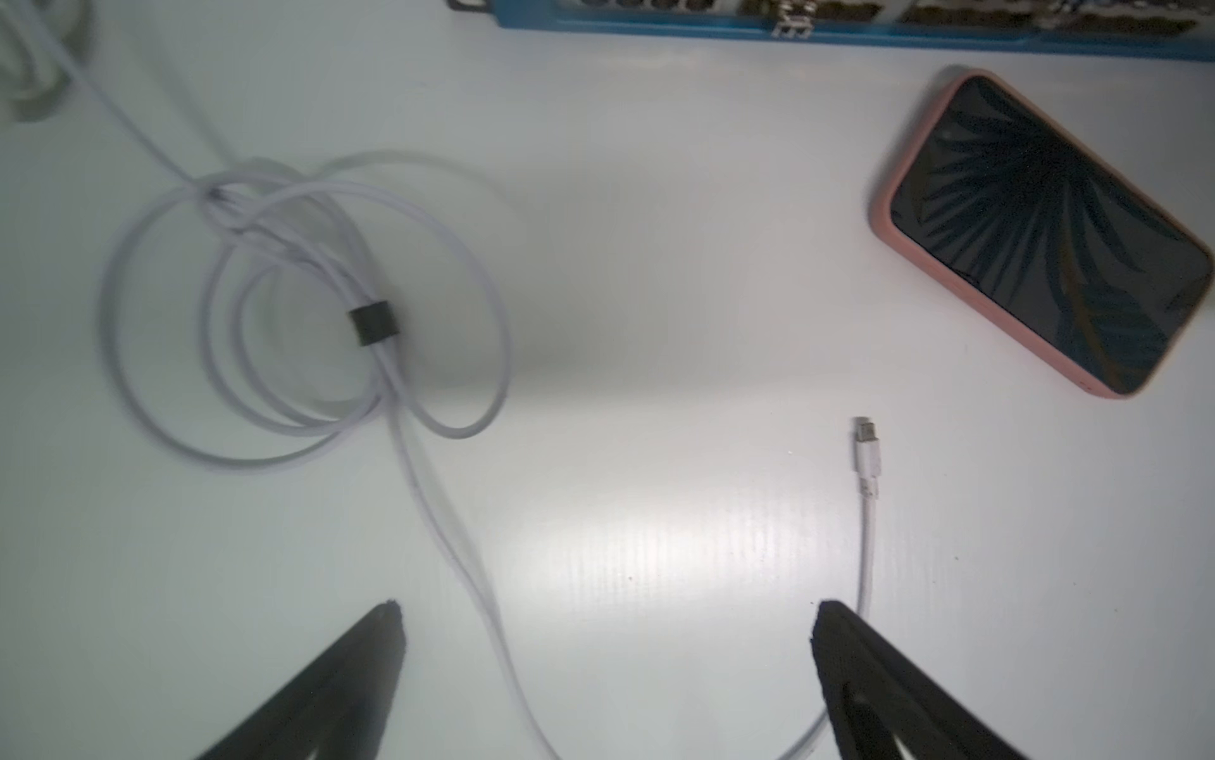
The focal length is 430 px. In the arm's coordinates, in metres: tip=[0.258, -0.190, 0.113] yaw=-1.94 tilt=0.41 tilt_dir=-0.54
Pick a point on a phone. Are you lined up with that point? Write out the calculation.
Phone: at (1002, 207)
Where the gripper would land: (590, 478)
Offset right in the image ≈ 0.178 m
Offset up in the image ≈ 0.113 m
Image right, in the arm's axes = (cos(yaw), sin(yaw)) = (cos(-1.94), sin(-1.94)) = (-0.361, -0.933)
Image up, in the arm's axes = (-sin(yaw), cos(yaw)) = (0.933, -0.361)
Move = offset right × image right + offset up × image up = 0.178 × (-0.361, -0.933) + 0.113 × (0.933, -0.361) = (0.041, -0.207) m
Target = tip + move = (0.258, -0.190) + (0.041, -0.207) = (0.299, -0.397) m
Length of the move = √(0.041² + (-0.207)²) = 0.211 m
Lined up (within 0.02 m)? 0.211 ≥ 0.02, so no
